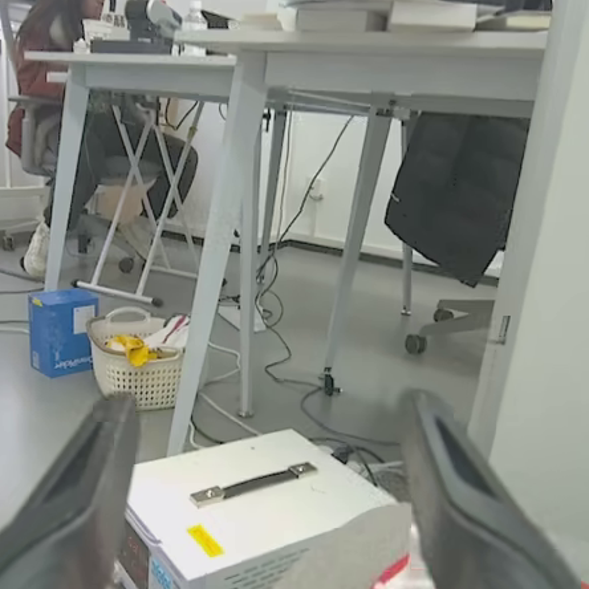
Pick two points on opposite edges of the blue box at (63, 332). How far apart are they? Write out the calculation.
Actual span ≈ 20.2 cm
Endpoints: (63, 289), (63, 376)
Span in pixels = 376 − 289 = 87 px
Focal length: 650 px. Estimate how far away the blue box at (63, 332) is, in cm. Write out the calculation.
Distance from the camera = focal length × actual span / span in pixels = 650 × 20.2 / 87 = 150.9 cm
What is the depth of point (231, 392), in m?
1.476
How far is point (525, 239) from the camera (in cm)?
64.7
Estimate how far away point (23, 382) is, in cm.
150.2
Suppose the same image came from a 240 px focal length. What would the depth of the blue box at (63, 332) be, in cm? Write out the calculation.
Distance from the camera = focal length × actual span / span in pixels = 240 × 20.2 / 87 = 55.7 cm
